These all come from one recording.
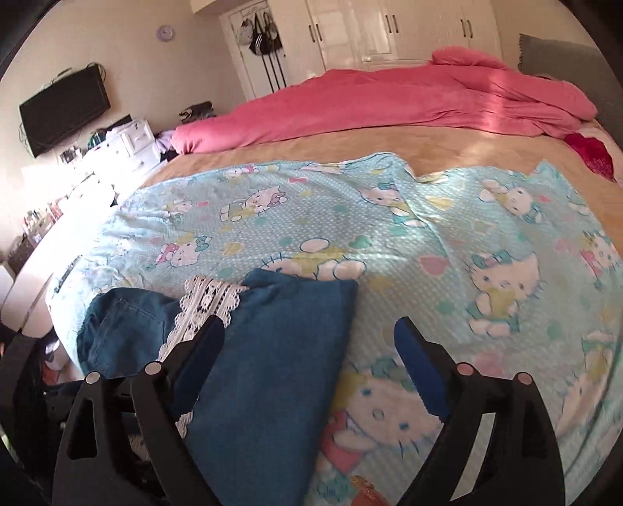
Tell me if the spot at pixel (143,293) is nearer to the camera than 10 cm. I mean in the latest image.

no

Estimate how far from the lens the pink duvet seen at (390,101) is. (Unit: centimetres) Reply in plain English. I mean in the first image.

It's 55.7 cm away.

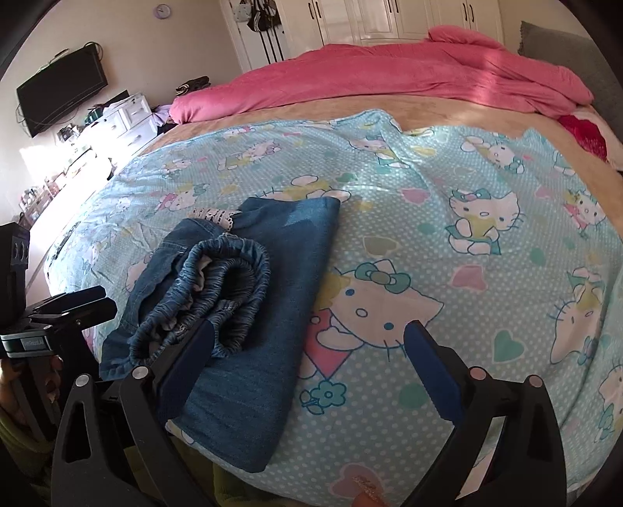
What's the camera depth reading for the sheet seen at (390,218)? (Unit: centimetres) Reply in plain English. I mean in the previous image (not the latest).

That's 29.2 cm.

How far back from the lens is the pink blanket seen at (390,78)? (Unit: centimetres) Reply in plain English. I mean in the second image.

The camera is 53.3 cm from the pink blanket seen at (390,78).

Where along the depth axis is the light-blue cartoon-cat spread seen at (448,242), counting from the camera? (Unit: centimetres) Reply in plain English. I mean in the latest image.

18.8 cm or so.

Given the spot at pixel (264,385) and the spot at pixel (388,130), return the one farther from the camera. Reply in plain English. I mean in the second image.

I think the spot at pixel (388,130).

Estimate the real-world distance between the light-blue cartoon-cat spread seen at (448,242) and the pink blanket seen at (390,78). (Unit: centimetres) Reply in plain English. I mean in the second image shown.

Approximately 63.0 cm.

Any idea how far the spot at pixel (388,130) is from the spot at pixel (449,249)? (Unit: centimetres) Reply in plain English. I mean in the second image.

Roughly 24.8 cm in a straight line.

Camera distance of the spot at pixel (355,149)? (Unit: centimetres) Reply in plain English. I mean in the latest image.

I'd say 32.9 cm.

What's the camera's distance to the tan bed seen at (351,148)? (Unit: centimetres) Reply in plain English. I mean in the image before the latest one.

Approximately 49.3 cm.

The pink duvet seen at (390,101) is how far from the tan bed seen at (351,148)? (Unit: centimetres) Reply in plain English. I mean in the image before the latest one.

Just about 25.5 cm.

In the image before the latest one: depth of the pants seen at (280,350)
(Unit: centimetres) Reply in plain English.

18.2 cm from the camera.

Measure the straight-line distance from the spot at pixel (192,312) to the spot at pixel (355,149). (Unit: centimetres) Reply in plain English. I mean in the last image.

approx 30.8 cm

